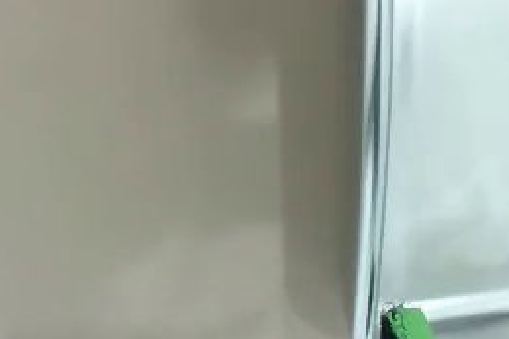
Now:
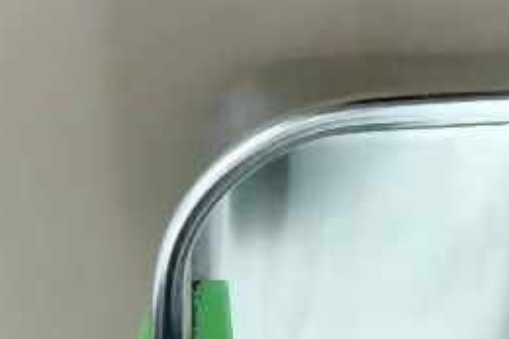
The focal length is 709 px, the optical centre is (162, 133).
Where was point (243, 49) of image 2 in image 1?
out of view
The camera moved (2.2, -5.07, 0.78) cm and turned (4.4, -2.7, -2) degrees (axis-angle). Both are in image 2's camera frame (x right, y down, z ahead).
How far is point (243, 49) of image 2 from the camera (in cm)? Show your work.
Same point in image 1: out of view, so can't triangulate
Depth ≈ 14.6 cm
